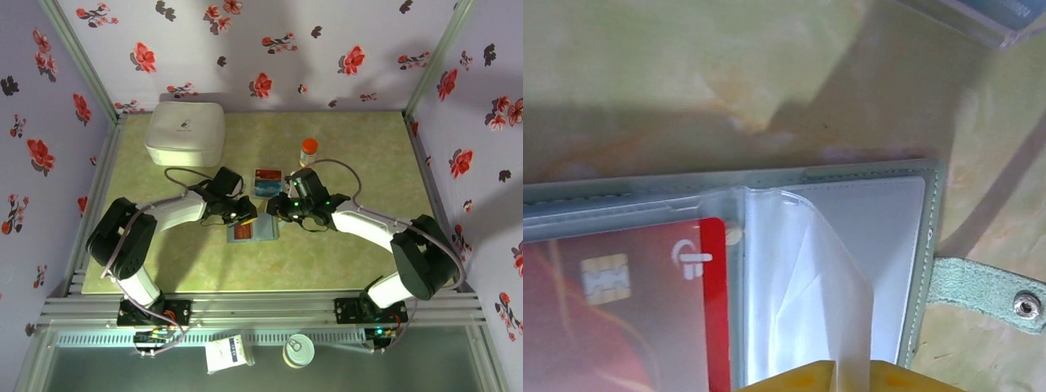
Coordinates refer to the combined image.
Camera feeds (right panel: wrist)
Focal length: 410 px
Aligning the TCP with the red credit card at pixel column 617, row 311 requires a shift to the left.
